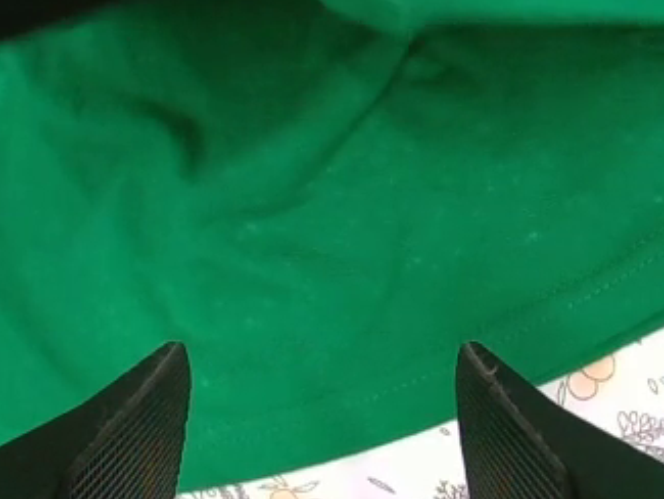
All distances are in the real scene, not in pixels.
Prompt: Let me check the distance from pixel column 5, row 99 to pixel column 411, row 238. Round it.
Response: ~0.17 meters

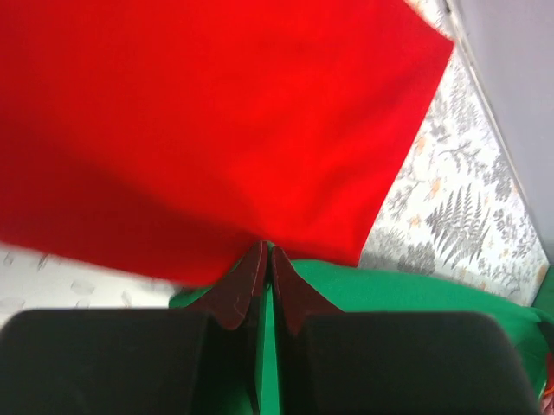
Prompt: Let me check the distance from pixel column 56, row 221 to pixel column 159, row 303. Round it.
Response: ~0.08 meters

